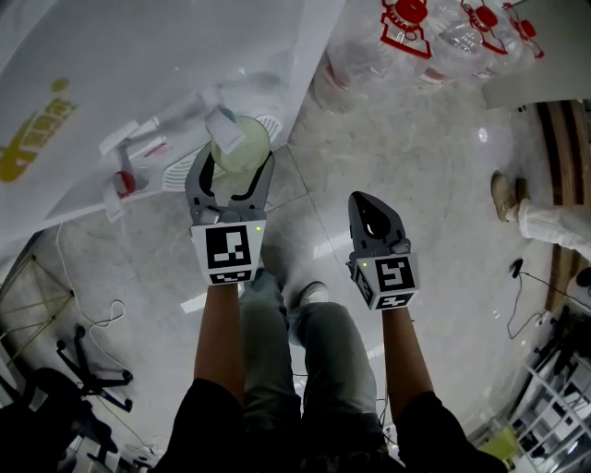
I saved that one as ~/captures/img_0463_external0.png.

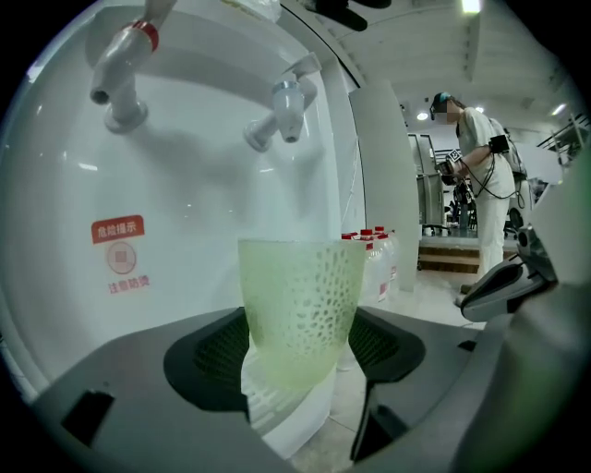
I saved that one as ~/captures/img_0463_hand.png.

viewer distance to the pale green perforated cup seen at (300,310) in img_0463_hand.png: 0.057m
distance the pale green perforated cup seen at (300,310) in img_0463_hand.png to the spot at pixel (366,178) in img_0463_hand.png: 1.256m
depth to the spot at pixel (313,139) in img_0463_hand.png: 0.141m
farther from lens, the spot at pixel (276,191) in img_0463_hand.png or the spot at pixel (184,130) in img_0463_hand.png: The spot at pixel (276,191) in img_0463_hand.png
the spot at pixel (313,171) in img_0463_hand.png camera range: 0.146m
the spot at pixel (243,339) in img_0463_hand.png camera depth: 0.073m
